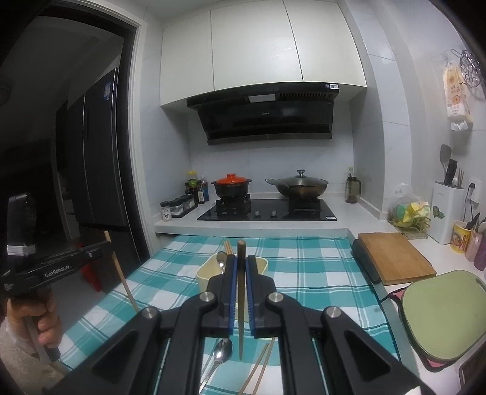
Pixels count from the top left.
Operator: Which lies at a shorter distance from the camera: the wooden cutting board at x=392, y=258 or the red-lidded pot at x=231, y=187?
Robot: The wooden cutting board
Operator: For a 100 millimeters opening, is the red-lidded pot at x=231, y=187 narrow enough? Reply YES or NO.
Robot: NO
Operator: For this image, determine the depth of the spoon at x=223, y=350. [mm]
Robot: About 315 millimeters
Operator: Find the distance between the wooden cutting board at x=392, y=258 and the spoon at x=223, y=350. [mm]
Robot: About 552 millimeters
